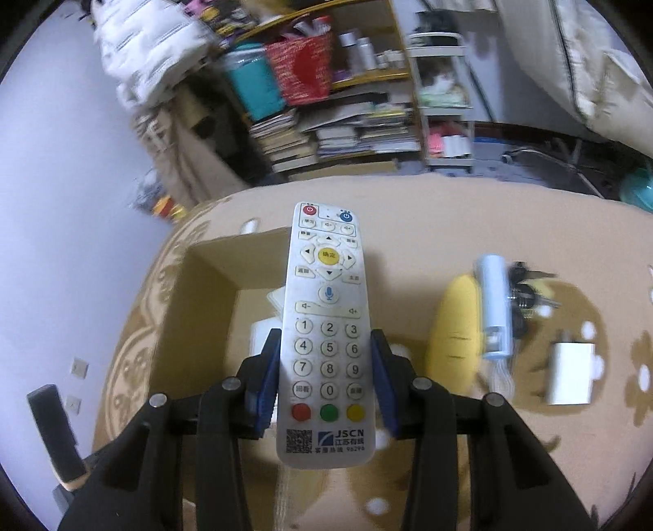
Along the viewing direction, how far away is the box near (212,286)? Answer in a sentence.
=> The camera is separated from the box near (212,286) by 27.4 centimetres.
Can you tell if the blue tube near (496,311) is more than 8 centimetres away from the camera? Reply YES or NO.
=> YES
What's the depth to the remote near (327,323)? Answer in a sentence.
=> The picture puts the remote near (327,323) at a depth of 11.3 centimetres.
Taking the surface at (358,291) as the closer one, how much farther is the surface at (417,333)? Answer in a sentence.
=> The depth offset of the surface at (417,333) relative to the surface at (358,291) is 11.1 centimetres.
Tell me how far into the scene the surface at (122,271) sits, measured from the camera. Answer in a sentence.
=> Measured from the camera, the surface at (122,271) is 92.5 centimetres away.
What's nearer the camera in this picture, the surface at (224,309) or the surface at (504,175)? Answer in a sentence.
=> Depth-wise, of the surface at (224,309) and the surface at (504,175), the nearer is the surface at (224,309).
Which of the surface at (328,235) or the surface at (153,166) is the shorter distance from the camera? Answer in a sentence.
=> The nearer to the camera, of the surface at (328,235) and the surface at (153,166), is the surface at (328,235).
